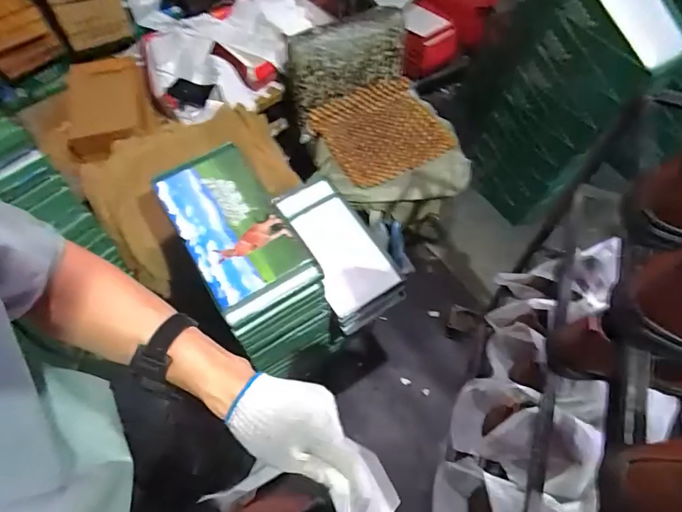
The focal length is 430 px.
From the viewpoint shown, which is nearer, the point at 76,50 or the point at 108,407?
the point at 108,407

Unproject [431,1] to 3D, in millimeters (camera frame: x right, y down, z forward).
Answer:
(413, -1159, 1956)

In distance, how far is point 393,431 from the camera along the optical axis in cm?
151.3

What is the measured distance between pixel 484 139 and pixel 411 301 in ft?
2.387

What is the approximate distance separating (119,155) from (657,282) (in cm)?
137.8

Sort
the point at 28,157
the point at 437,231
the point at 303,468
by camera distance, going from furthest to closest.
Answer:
the point at 437,231
the point at 28,157
the point at 303,468

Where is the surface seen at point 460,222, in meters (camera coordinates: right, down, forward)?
(0.537, -0.150, 1.923)

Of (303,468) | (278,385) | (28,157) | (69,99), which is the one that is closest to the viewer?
(303,468)

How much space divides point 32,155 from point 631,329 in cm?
124.9

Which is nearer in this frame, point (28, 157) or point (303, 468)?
point (303, 468)

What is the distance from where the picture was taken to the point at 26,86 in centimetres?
140.6

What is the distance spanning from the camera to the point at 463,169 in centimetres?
148.7

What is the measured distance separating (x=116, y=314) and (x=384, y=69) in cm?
140.3

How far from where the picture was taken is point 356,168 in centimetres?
148.2

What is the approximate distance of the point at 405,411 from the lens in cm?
152.3

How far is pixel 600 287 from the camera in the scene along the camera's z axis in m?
0.848

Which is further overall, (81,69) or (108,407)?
(81,69)

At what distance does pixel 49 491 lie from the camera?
0.365 meters

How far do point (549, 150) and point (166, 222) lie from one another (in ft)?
4.381

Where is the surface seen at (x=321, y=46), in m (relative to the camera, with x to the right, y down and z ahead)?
(-0.063, -0.675, 1.383)

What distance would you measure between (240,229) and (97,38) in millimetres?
986

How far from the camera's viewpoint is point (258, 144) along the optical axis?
49.12 inches

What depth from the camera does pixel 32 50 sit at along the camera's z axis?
1.348 meters
